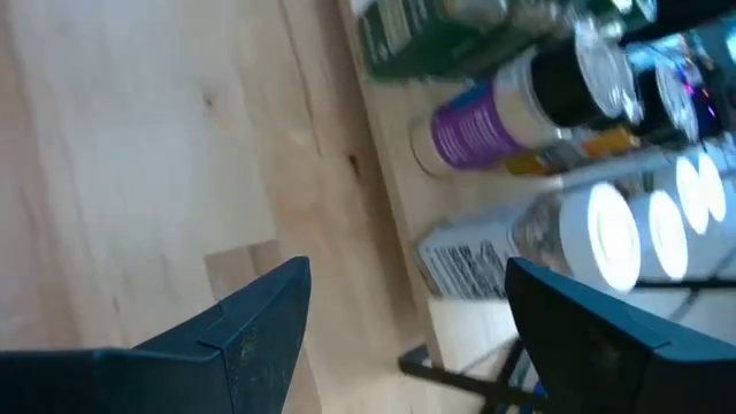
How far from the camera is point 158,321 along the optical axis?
188 mm

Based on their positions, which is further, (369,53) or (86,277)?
(369,53)

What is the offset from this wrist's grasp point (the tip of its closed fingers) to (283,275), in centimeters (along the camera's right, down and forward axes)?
(-3.3, -0.2, -1.8)

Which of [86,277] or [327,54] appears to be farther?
[327,54]

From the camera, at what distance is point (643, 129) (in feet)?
0.749

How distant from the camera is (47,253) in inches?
6.66

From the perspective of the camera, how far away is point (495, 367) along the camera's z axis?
0.316 metres

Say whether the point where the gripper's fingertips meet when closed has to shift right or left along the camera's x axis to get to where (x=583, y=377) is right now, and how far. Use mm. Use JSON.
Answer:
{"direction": "right", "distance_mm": 31}

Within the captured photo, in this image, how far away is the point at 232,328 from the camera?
6.5 cm

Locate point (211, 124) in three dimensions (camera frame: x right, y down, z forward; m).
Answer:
(-0.097, -0.050, 0.222)

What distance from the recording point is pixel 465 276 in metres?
0.204

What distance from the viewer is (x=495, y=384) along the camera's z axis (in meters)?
0.197

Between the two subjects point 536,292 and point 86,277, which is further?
point 86,277

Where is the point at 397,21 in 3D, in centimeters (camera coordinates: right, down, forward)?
(1.2, -10.0, 19.8)

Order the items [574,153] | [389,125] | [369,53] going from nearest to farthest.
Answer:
[369,53] < [389,125] < [574,153]

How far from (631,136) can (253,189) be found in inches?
9.44

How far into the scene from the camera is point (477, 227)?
0.197 meters

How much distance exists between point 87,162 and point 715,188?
15.22 inches

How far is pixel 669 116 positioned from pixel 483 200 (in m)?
0.121

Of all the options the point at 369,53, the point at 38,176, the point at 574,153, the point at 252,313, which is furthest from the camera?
the point at 574,153

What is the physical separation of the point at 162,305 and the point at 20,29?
0.491 feet

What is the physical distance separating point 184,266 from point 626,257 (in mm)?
215

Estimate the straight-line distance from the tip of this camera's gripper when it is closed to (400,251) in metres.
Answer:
0.176

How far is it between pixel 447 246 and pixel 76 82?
21.0 centimetres

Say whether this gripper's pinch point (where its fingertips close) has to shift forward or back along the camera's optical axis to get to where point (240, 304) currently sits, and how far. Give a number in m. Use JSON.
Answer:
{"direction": "back", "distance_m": 0.035}

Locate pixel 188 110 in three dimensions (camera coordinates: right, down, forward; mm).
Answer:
(-108, -57, 215)

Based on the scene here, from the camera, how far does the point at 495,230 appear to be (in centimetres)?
18.4
